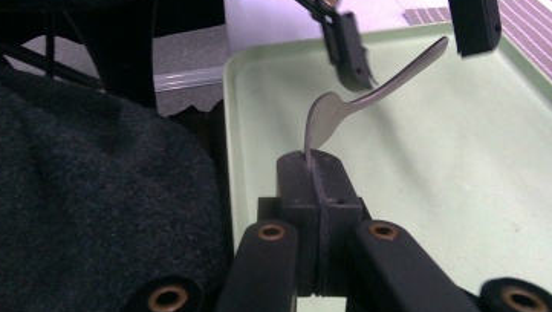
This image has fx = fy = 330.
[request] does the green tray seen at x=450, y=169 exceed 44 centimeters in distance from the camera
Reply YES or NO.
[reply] NO
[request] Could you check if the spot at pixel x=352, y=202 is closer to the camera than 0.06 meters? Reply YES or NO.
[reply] NO
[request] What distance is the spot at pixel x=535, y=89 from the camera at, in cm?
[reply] Roughly 28 centimeters.
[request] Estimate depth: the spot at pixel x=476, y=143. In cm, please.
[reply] Around 25 centimeters.
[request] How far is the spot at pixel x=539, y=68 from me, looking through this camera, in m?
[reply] Its depth is about 0.28 meters.
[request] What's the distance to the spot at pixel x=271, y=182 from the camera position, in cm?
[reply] Approximately 24 centimeters.
